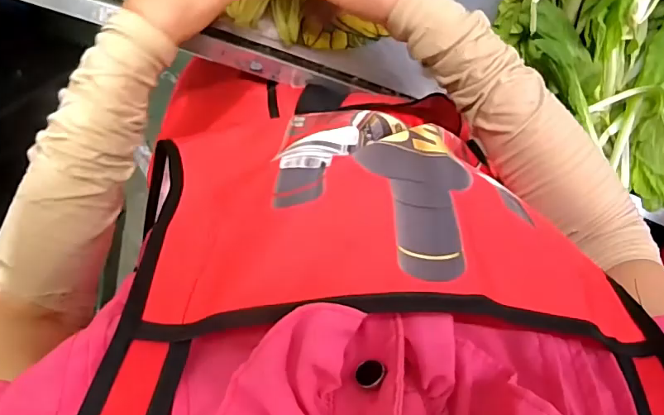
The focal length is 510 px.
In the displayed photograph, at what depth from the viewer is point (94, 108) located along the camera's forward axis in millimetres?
277

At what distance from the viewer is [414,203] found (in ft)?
0.67

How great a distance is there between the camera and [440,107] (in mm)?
413

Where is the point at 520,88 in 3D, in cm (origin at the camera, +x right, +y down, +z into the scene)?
(12.4, -7.4, 31.1)

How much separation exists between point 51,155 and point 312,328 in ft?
0.68

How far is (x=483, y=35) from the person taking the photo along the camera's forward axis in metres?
0.31

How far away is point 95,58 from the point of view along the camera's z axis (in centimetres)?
28.1

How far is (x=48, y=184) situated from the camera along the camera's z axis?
10.80 inches

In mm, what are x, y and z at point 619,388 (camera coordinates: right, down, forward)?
(111, 73, 164)

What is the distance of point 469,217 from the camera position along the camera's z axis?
207mm

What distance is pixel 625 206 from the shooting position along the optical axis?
12.25 inches

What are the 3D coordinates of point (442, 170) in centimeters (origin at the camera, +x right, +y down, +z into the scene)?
(5.0, -1.6, 22.9)

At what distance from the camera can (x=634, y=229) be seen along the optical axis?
30.2 cm
